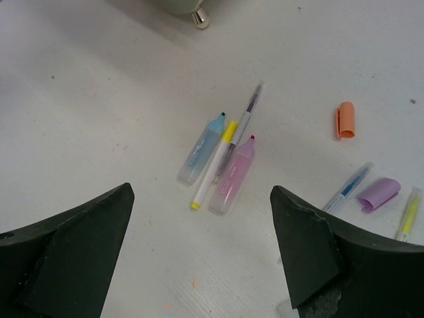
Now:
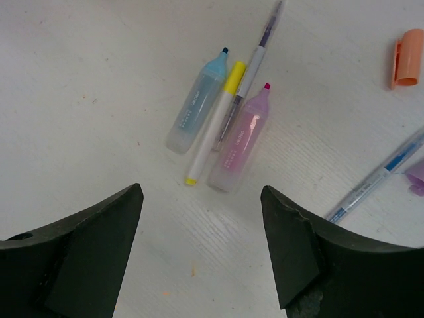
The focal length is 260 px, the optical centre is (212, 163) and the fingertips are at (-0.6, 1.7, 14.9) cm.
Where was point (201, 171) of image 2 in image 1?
[203, 198]
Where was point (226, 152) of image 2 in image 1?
[223, 182]
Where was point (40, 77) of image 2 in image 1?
[86, 131]
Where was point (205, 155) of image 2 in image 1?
[207, 185]
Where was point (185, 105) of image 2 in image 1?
[193, 149]
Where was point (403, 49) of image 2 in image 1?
[341, 113]
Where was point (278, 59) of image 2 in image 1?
[260, 120]
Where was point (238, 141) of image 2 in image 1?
[231, 174]
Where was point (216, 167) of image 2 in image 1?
[215, 195]
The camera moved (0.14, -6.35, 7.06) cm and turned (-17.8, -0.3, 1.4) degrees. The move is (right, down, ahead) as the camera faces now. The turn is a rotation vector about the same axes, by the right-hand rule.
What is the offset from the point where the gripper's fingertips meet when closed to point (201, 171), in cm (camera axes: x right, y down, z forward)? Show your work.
Match in image 1: (203, 198)
Lens distortion: small
Without the rotation = (203, 198) rotated by (17.8, 0.3, -1.4) degrees = (204, 117)
Disparity in y = 117 − 171 = -54 px
Pixels from centre = 117 − 163 = -46 px
Depth = (focal length × move down − pixels from centre × move ahead) / disparity = (260 × (-6.35) − (-46) × 7.06) / (-54) = (-1651 − (-324.76)) / (-54) = -1326.24 / (-54) = 24.6 cm
Right of the camera = (x − centre x) × depth / focal length = (201 − 212) × 24.6 / 260 = -1.0 cm
Down from the camera = (y − centre y) × depth / focal length = (171 − 163) × 24.6 / 260 = 0.8 cm
From the fingertips = (right, down, depth) − fingertips = (-1.0, 0.8, 24.6) − (-0.6, 1.7, 14.9) = (-0.4, -0.9, 9.7) cm
Between the fingers? no
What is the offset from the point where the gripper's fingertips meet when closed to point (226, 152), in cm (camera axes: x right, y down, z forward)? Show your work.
Match in image 1: (223, 182)
Lens distortion: small
Without the rotation = (223, 182) rotated by (17.8, 0.3, -1.4) degrees = (224, 100)
Disparity in y = 100 − 152 = -52 px
Pixels from centre = 100 − 163 = -63 px
Depth = (focal length × move down − pixels from centre × move ahead) / disparity = (260 × (-6.35) − (-63) × 7.06) / (-52) = (-1651 − (-444.78)) / (-52) = -1206.22 / (-52) = 23.2 cm
Right of the camera = (x − centre x) × depth / focal length = (226 − 212) × 23.2 / 260 = 1.2 cm
Down from the camera = (y − centre y) × depth / focal length = (152 − 163) × 23.2 / 260 = -1.0 cm
From the fingertips = (right, down, depth) − fingertips = (1.2, -1.0, 23.2) − (-0.6, 1.7, 14.9) = (1.8, -2.7, 8.3) cm
Between the fingers? no
